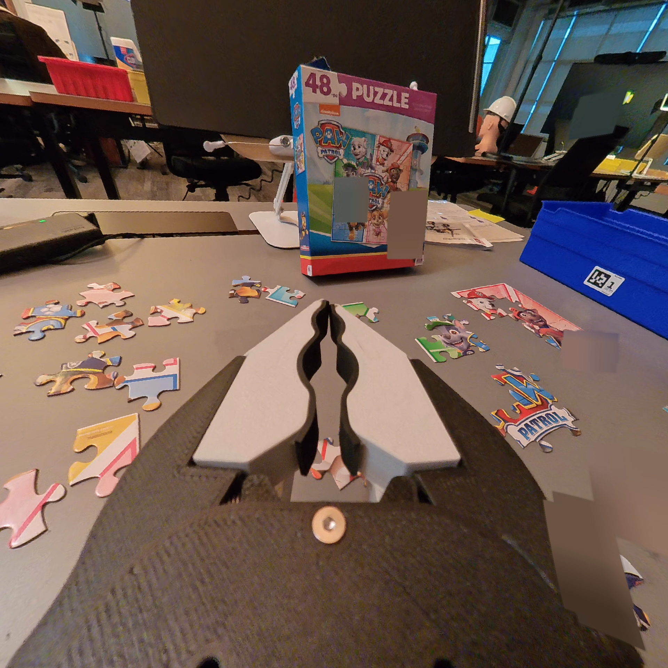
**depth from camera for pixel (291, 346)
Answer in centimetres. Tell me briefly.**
Maybe 10.2 cm.

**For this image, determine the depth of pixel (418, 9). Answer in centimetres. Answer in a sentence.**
I'd say 37.1 cm.

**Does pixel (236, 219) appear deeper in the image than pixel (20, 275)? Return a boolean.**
True

